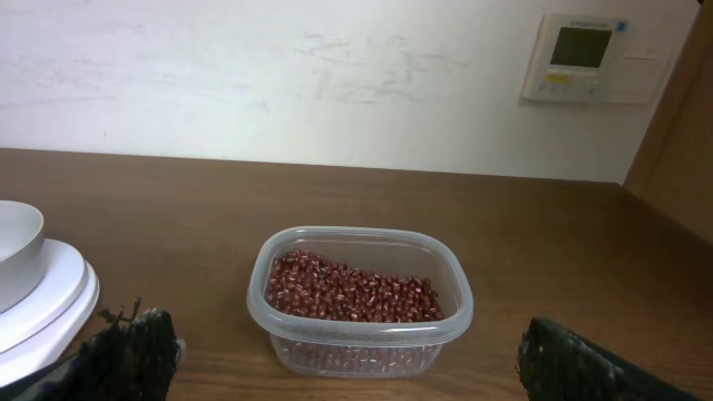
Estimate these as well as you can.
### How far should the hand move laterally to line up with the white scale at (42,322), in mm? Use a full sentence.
The lateral move that lines the hand up with the white scale at (42,322) is 228 mm to the left.

